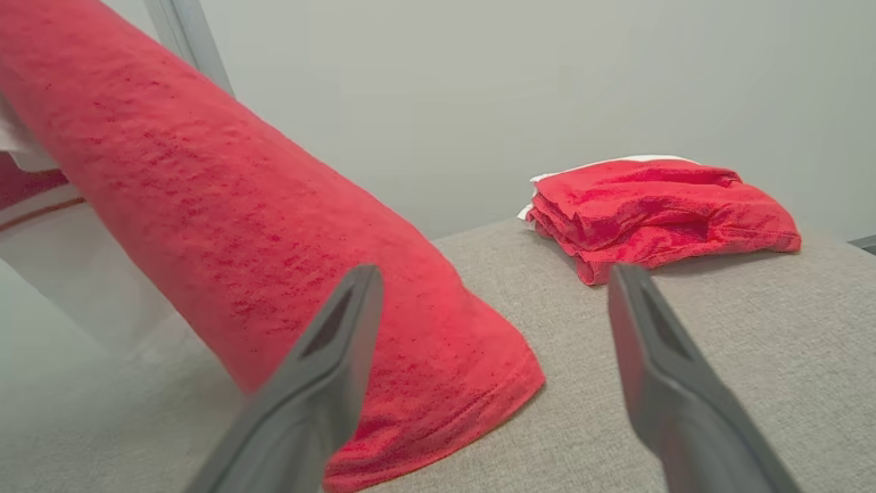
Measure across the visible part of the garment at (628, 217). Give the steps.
Real size ~ 16.7 cm
Endpoints: (539, 233), (767, 194)
Apparent size = sqrt((767 - 539)**2 + (233 - 194)**2) = 231 px
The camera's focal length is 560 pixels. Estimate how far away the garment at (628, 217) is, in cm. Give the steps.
Depth = focal length * real size / apparent size = 560 * 16.7 / 231 = 40.5 cm
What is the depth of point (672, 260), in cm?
37.1
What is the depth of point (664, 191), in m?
0.406
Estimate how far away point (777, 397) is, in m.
0.265
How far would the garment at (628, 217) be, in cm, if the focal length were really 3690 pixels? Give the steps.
Depth = focal length * real size / apparent size = 3690 * 16.7 / 231 = 266.8 cm
